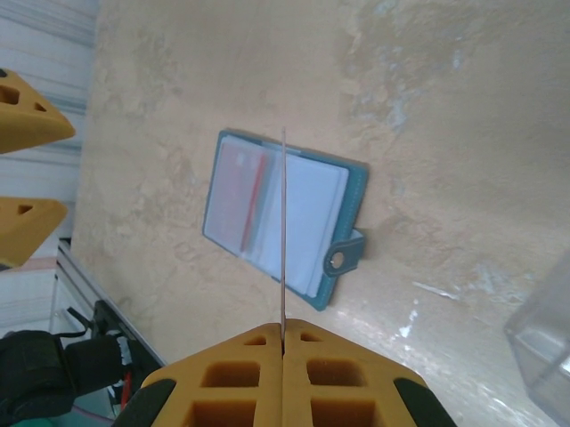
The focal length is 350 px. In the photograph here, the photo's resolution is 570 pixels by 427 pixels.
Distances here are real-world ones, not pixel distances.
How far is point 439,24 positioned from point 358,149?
8.5 cm

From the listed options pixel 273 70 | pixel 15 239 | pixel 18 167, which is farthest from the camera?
pixel 18 167

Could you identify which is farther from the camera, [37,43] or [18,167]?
[18,167]

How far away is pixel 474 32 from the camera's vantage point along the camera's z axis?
0.19 meters

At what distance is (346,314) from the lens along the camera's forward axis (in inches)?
9.52

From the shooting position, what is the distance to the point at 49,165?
0.61 meters

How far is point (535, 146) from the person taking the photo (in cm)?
17.0

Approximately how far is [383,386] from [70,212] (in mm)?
710

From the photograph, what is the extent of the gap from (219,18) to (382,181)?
0.24 meters

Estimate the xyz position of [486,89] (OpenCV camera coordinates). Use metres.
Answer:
(0.108, -0.065, 0.185)

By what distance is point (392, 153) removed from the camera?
8.66 inches

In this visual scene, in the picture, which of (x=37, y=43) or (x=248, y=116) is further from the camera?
(x=37, y=43)

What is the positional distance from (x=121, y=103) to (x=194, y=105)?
7.13 inches

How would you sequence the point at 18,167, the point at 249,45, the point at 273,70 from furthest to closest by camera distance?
the point at 18,167, the point at 249,45, the point at 273,70

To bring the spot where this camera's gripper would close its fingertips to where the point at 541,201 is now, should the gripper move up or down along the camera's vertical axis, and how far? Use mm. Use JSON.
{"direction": "up", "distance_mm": 39}

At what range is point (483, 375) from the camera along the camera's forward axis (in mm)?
185

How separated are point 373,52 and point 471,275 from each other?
151 millimetres

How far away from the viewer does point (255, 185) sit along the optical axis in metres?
0.29

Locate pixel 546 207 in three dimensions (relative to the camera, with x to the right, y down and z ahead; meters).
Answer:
(0.127, -0.002, 0.168)

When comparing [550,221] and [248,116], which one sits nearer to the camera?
[550,221]

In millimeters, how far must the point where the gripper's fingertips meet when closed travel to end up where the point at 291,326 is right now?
10

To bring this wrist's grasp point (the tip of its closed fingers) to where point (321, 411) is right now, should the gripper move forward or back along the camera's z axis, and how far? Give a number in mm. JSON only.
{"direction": "back", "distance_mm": 34}

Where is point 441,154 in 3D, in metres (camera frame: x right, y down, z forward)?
(0.091, -0.033, 0.200)

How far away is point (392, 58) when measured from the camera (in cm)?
22.0

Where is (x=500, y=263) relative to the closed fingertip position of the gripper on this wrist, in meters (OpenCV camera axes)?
(0.112, -0.007, 0.086)

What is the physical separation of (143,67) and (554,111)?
0.43 meters

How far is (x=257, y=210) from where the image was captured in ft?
0.94
